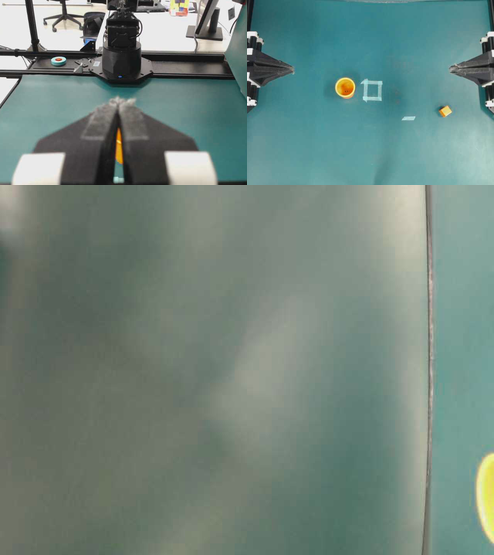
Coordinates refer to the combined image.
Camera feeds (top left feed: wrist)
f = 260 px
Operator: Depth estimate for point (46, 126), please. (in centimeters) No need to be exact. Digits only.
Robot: 60
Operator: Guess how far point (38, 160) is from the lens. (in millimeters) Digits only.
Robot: 78
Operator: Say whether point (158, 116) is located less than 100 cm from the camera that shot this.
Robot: yes
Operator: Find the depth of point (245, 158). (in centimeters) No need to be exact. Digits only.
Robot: 53
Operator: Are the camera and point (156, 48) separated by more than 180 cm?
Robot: no
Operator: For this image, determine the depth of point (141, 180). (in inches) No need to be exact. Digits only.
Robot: 3
